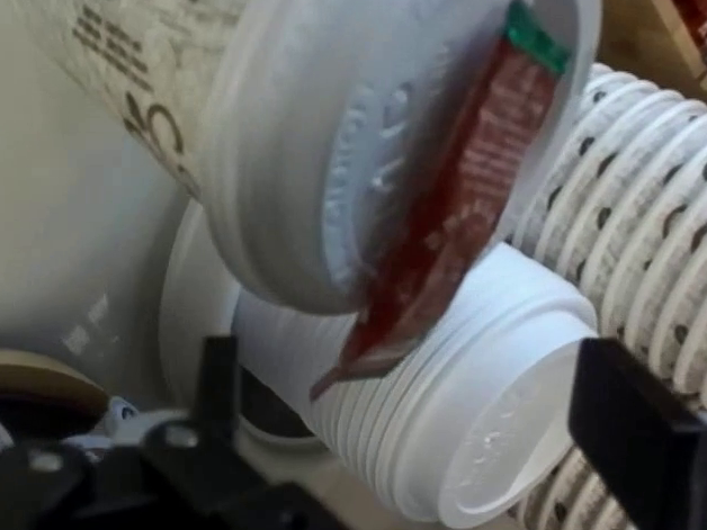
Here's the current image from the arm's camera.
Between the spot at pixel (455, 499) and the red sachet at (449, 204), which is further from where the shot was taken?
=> The spot at pixel (455, 499)
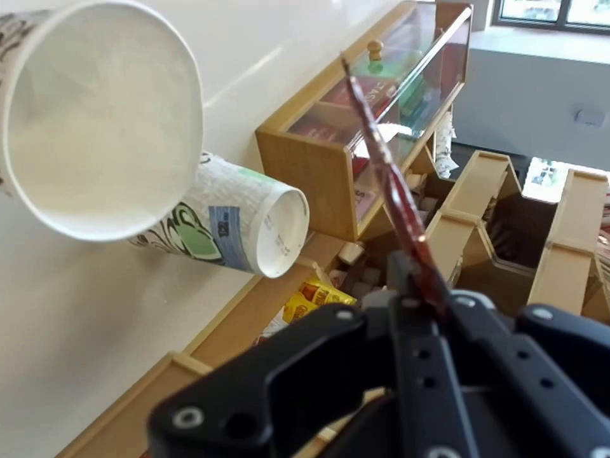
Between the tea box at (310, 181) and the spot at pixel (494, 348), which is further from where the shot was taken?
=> The tea box at (310, 181)
